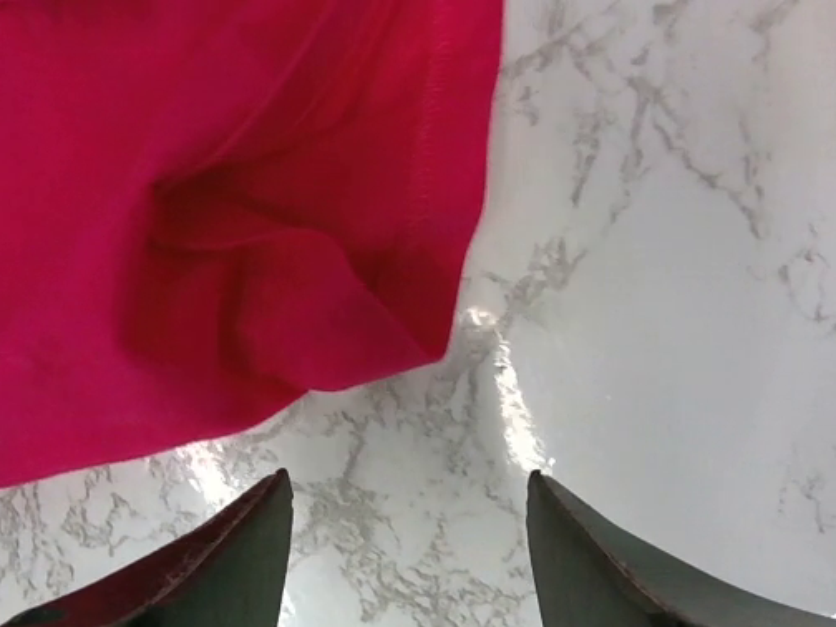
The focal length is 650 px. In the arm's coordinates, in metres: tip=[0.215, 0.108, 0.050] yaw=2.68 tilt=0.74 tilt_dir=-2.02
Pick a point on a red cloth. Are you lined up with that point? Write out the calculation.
Red cloth: pixel (178, 216)
Where the gripper would land if lowered straight down: (410, 456)
Offset right in the picture ≈ -0.052 m
Offset up in the picture ≈ 0.062 m
Picture right, in the arm's axes = (cos(yaw), sin(yaw)) = (cos(2.68), sin(2.68)) = (-0.895, 0.445)
Picture up, in the arm's axes = (-sin(yaw), cos(yaw)) = (-0.445, -0.895)
Move = offset right · picture right + offset up · picture up = -0.052 · (-0.895, 0.445) + 0.062 · (-0.445, -0.895) = (0.019, -0.079) m
New position = tip + move = (0.215, 0.108) + (0.019, -0.079) = (0.234, 0.029) m
Length of the move = √(0.019² + (-0.079)²) = 0.081 m
Lined up (within 0.02 m)? 0.081 ≥ 0.02, so no
